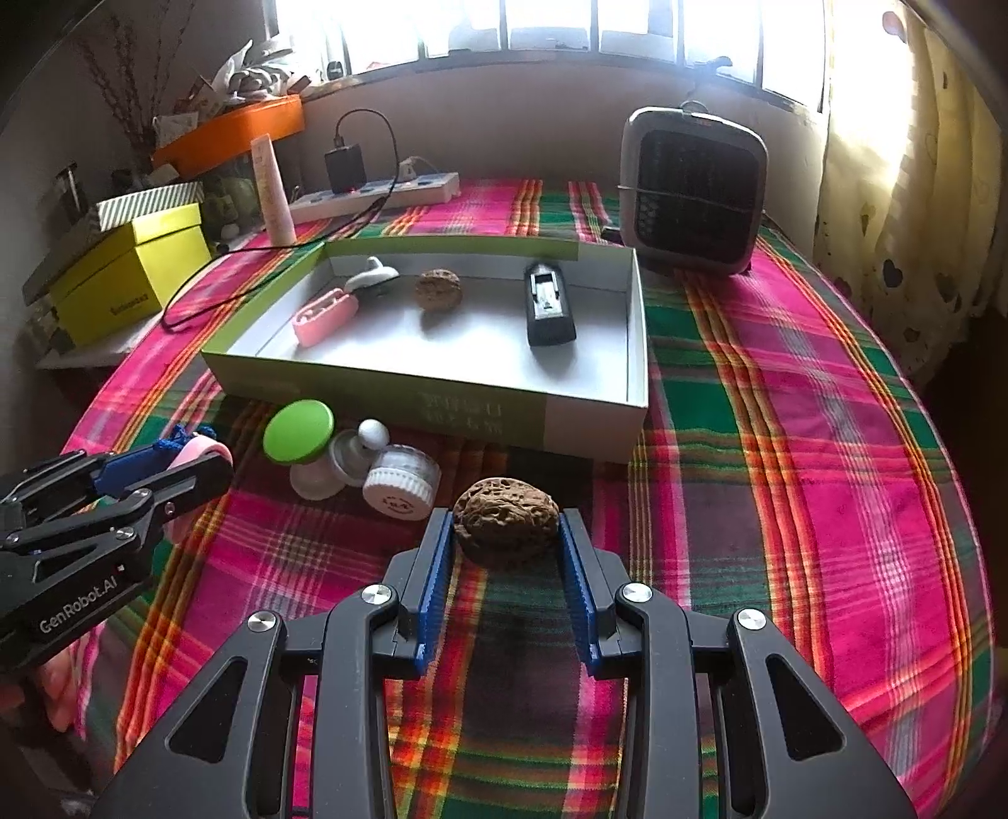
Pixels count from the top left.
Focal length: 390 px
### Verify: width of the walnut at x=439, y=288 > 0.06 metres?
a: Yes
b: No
b

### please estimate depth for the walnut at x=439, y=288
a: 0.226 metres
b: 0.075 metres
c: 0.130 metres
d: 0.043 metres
a

